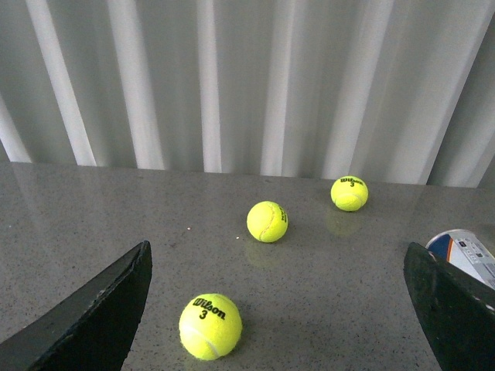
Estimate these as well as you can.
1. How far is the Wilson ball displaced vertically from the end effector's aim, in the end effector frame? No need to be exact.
down: 21 cm
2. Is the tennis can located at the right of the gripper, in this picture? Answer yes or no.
yes
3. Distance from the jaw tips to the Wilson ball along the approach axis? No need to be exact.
about 13 cm
